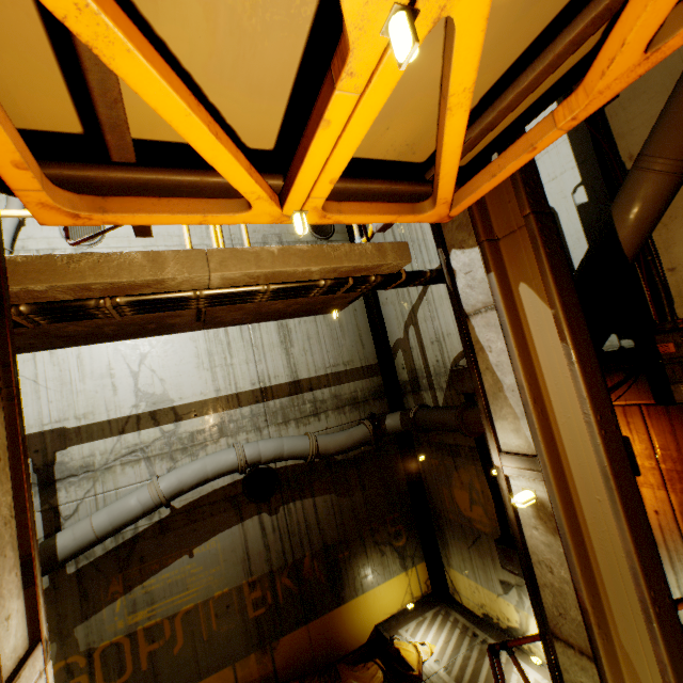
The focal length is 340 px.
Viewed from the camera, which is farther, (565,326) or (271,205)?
(565,326)

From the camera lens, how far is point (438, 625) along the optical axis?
785 centimetres

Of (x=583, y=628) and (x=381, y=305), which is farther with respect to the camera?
(x=381, y=305)

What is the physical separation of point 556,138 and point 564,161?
3.89 m

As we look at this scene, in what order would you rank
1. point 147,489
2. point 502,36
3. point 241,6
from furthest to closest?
1. point 147,489
2. point 502,36
3. point 241,6

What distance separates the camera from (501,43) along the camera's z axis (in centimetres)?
158

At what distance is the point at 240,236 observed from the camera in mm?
8922

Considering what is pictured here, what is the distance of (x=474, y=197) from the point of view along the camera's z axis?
7.48ft

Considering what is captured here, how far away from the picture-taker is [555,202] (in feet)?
16.4

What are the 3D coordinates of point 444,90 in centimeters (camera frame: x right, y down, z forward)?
(42, -101, 138)

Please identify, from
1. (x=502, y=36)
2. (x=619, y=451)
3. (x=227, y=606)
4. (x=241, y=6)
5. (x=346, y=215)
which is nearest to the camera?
(x=241, y=6)

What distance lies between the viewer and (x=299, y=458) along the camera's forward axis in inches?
288

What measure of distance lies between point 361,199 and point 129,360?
716cm

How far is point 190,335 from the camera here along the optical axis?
7973mm

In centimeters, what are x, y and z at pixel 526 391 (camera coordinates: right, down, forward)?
(146, 39, 269)

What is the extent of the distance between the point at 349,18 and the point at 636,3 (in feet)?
3.49

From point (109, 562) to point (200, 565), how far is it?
1674mm

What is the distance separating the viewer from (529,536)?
3.15 meters

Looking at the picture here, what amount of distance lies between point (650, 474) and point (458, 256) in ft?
13.0

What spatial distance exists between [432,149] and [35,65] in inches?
79.4

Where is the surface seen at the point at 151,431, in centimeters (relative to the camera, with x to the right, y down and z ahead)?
(-407, 193, 729)

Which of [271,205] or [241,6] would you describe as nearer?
[241,6]

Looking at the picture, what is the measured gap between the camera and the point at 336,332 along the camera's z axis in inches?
373
